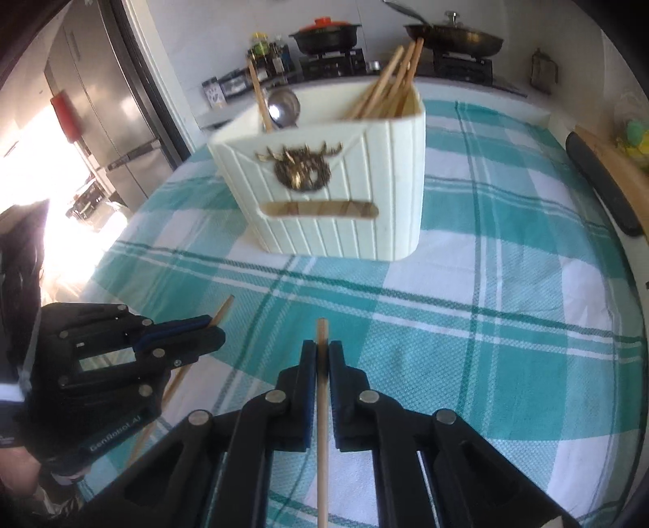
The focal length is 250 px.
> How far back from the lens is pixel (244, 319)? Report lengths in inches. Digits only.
8.1
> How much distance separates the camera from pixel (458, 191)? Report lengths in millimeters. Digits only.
242
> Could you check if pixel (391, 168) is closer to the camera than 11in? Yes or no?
Yes
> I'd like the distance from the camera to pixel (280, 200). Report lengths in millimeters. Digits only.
181
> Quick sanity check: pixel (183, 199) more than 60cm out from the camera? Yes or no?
No
